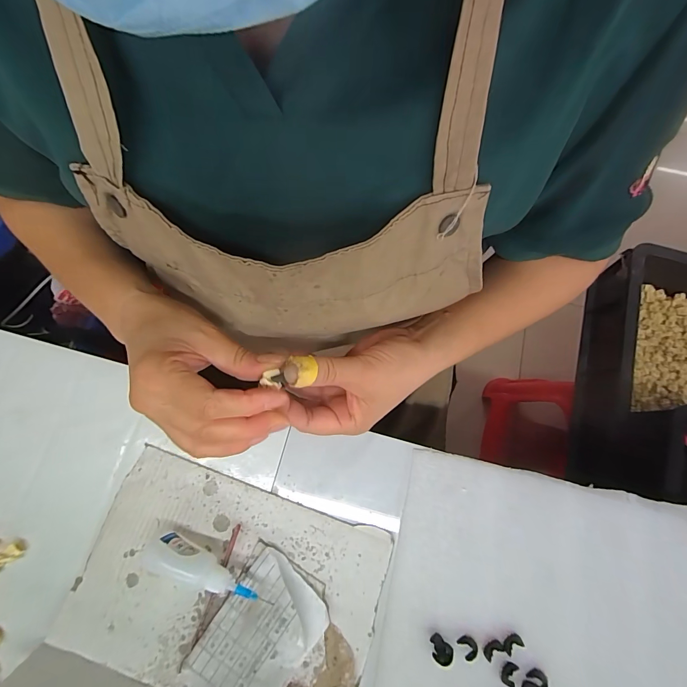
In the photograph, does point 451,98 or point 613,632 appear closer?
point 451,98

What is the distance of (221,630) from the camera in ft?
0.872

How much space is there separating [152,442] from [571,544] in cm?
37.1

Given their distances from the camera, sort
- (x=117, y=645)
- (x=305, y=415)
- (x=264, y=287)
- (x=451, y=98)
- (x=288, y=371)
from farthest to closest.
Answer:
(x=117, y=645)
(x=305, y=415)
(x=288, y=371)
(x=264, y=287)
(x=451, y=98)

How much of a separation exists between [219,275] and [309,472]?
18.9 centimetres

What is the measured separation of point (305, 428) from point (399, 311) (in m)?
0.103

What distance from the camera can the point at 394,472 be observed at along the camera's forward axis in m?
0.300

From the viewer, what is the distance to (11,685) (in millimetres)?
233

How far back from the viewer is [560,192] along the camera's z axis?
0.214 m

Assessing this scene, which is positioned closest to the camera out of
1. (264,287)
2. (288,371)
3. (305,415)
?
(264,287)

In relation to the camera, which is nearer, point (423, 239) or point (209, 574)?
point (423, 239)

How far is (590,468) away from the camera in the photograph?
1.794 ft

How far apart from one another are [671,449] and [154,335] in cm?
55.1

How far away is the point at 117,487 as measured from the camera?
0.953 feet

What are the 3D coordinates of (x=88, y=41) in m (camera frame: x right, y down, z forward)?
(-0.104, -0.123, 0.139)

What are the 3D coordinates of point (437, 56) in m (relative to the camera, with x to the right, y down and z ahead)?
(0.038, -0.117, 0.140)

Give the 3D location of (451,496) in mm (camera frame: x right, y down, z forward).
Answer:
(93, 132, 297)

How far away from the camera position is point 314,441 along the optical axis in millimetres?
307

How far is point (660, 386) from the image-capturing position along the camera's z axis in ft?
2.016

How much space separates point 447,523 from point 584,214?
0.846 ft

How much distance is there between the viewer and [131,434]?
0.302 metres

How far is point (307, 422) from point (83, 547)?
22.3cm

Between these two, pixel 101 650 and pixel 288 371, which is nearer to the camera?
pixel 288 371
